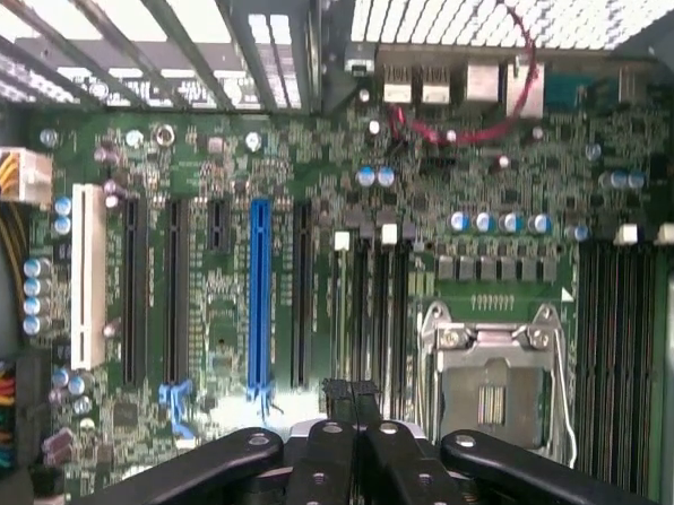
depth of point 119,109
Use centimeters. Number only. 21.4
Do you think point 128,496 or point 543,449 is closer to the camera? point 128,496
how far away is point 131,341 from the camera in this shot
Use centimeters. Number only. 21.4
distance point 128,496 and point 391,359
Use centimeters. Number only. 15.8
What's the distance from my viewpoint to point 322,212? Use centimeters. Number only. 22.1
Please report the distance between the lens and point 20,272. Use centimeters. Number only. 21.4
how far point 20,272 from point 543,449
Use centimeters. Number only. 27.3
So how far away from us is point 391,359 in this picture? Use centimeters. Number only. 22.1
